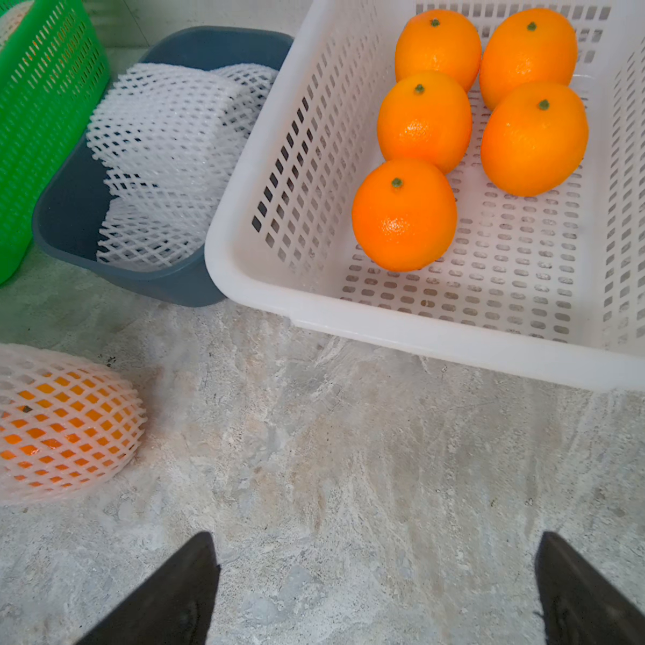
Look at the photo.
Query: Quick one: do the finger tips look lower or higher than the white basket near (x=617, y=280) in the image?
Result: Lower.
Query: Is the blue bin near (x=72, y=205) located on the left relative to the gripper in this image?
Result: Yes.
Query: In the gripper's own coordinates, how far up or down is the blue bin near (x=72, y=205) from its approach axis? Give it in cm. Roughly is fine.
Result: Up: 5 centimetres.
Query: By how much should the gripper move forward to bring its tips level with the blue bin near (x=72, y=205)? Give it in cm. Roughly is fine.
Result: About 25 centimetres.
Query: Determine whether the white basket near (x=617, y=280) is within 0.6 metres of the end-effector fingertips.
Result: Yes.
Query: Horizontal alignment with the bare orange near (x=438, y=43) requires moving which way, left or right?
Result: Right.
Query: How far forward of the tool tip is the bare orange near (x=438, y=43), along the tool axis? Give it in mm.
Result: About 304 millimetres.
